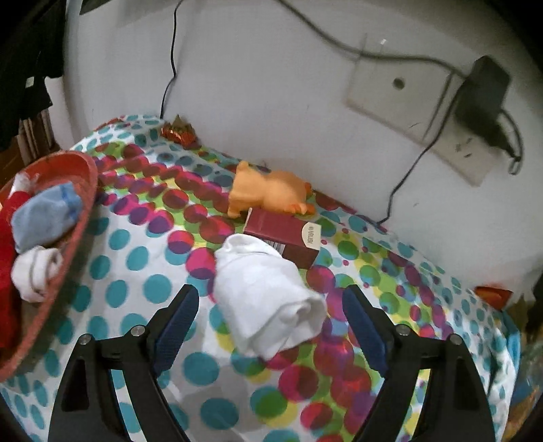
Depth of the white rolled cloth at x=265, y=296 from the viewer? Approx. 10 cm
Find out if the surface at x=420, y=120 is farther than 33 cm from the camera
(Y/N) N
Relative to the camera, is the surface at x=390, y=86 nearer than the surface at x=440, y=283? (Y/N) Y
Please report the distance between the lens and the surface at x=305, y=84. Approx. 17 cm
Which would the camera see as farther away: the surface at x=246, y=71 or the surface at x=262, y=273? The surface at x=246, y=71
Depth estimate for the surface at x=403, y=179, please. Approx. 19 cm
